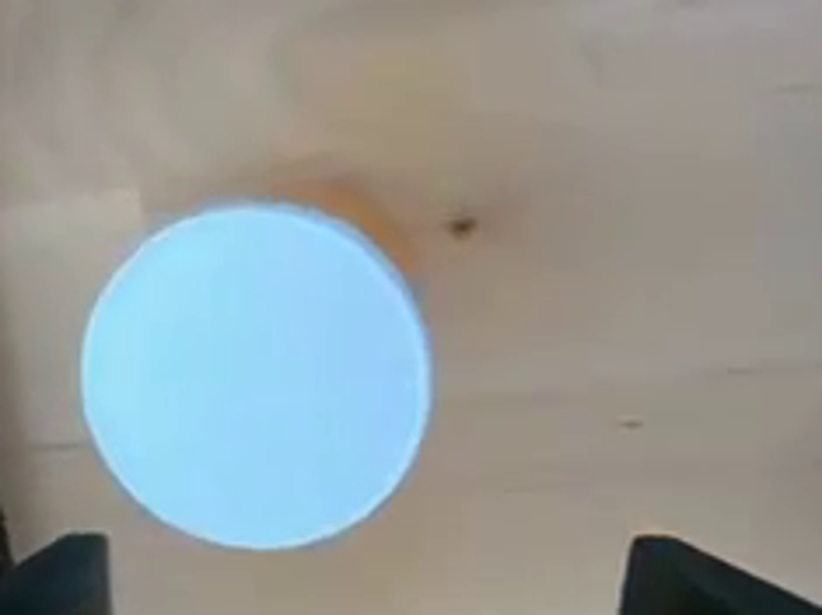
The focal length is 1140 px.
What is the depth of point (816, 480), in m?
0.205
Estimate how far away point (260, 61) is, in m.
0.196
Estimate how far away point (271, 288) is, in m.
0.140
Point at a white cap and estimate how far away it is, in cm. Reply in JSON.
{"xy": [257, 347], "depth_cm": 14.2}
